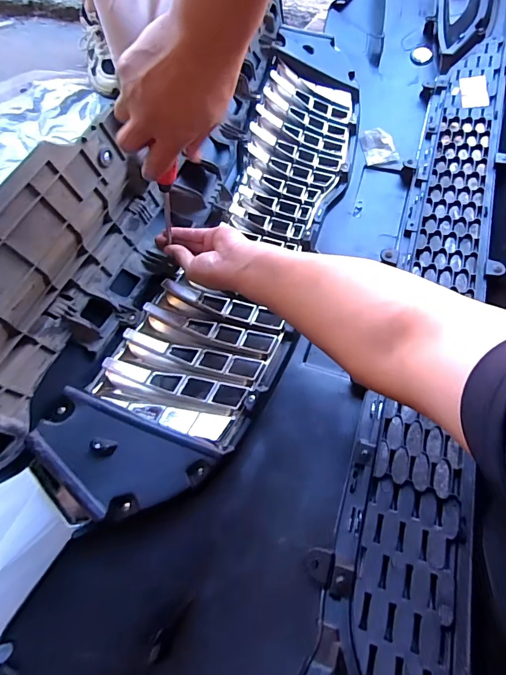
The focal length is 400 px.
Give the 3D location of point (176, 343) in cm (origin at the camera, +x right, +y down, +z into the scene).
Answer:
(-9.6, -0.1, 55.4)

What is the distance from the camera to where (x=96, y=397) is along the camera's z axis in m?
0.493

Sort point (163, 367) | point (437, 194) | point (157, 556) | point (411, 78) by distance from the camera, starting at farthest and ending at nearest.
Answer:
point (411, 78), point (437, 194), point (163, 367), point (157, 556)

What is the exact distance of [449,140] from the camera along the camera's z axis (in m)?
0.622

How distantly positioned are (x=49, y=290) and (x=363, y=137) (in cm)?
57.7

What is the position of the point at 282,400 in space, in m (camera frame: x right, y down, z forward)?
(0.043, 0.073, 0.554)

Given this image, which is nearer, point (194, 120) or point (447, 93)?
point (194, 120)

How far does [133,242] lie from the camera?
556 millimetres

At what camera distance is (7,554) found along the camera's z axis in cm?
46.4

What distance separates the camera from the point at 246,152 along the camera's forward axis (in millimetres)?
669

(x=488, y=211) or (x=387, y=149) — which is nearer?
(x=488, y=211)

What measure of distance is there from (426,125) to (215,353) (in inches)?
22.15

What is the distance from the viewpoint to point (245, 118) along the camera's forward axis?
2.163ft

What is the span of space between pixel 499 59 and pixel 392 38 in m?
0.229

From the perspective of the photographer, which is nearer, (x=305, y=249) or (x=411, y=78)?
(x=305, y=249)

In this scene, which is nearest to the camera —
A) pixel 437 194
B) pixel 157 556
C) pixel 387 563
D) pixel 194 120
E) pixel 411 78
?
pixel 194 120

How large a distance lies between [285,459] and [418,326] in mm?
306

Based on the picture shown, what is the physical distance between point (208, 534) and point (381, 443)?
21.5 centimetres

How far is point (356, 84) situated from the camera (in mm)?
679

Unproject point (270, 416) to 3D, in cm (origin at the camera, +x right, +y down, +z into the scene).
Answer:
(2.7, 9.2, 54.6)

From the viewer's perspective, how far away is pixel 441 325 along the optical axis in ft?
0.865

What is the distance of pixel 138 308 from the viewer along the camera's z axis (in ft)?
1.798

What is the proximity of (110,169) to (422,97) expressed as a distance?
2.026ft
